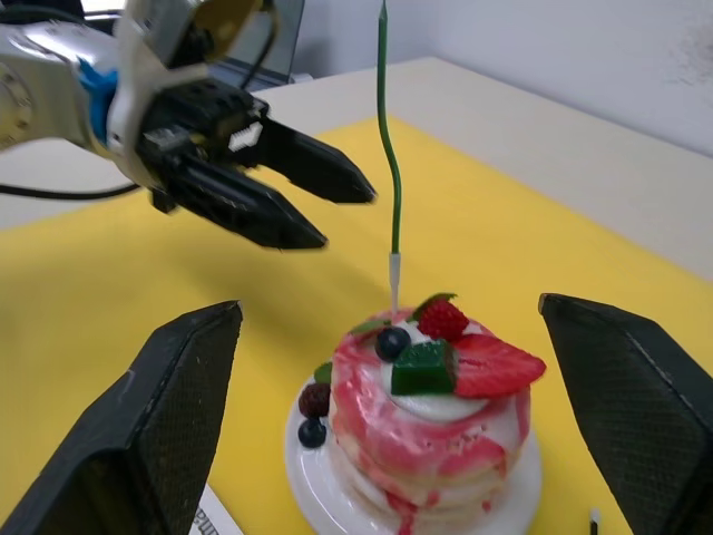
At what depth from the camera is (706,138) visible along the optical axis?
49.7 cm

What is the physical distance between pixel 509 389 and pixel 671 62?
0.551 m

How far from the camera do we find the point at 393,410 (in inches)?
6.19

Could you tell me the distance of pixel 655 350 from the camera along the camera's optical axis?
6.9 centimetres

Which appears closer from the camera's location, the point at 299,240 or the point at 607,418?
the point at 607,418

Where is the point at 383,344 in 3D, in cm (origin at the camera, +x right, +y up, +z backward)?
(1.0, -2.9, -16.7)

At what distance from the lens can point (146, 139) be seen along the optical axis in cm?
19.2

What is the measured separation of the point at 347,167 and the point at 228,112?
61mm

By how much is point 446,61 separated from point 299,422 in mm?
731

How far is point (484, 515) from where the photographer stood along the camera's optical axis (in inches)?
6.98

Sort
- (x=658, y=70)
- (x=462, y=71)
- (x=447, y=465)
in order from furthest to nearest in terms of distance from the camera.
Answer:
(x=462, y=71) → (x=658, y=70) → (x=447, y=465)

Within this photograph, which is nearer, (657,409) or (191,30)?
(657,409)

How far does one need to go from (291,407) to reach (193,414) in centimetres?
15.3

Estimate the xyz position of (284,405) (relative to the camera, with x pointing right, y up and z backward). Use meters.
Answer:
(-0.040, -0.074, -0.235)

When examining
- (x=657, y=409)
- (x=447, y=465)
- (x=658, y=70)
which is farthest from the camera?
(x=658, y=70)

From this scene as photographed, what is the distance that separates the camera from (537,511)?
0.635ft

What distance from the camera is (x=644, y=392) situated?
0.220ft

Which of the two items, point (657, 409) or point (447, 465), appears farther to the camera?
point (447, 465)

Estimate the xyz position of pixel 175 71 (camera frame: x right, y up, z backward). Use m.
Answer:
(-0.085, 0.091, -0.199)

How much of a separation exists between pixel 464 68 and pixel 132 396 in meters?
0.795

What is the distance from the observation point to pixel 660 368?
6.5 cm

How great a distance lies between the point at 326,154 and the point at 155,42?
89 mm

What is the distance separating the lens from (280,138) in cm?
22.8
